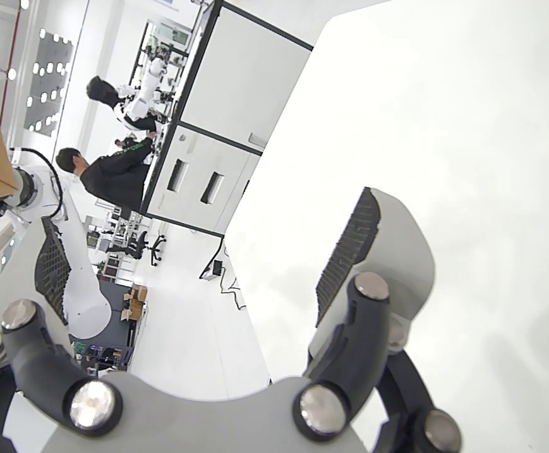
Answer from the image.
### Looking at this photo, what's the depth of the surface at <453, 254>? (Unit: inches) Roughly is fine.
13 inches.

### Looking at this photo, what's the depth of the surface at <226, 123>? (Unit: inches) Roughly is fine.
38 inches.

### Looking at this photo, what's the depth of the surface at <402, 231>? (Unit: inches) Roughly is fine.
4 inches.

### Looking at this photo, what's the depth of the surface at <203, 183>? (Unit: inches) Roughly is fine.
42 inches.

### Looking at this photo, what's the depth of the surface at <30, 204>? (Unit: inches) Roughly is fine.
16 inches.

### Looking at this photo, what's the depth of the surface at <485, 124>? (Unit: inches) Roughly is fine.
13 inches.

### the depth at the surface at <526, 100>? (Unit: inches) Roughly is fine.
11 inches.

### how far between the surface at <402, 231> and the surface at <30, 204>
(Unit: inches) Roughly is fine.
21 inches.

